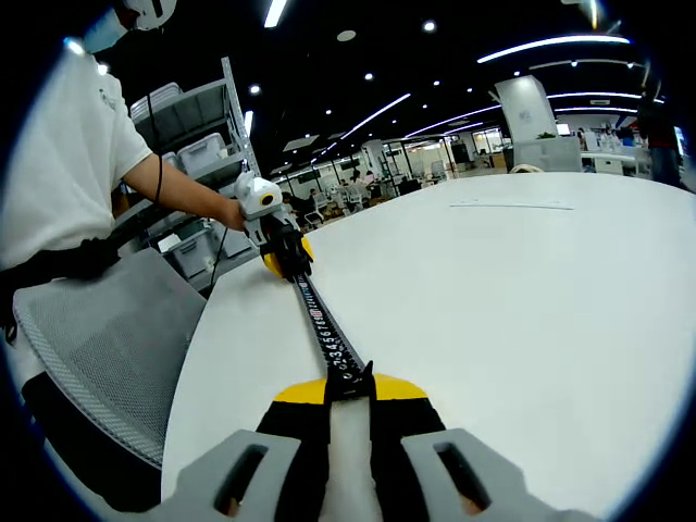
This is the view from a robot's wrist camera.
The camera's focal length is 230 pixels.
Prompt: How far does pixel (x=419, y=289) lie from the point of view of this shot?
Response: The camera is 21.7 cm from pixel (x=419, y=289).

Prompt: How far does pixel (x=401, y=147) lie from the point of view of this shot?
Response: The camera is 510.3 cm from pixel (x=401, y=147).

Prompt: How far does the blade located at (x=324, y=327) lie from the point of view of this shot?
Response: The camera is 17.6 cm from the blade located at (x=324, y=327).

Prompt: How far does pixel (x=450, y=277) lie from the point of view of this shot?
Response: The camera is 21.5 cm from pixel (x=450, y=277).

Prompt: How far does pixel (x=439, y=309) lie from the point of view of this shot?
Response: The camera is 17.6 cm from pixel (x=439, y=309).

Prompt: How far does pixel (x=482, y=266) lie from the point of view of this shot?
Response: The camera is 21.0 cm from pixel (x=482, y=266).

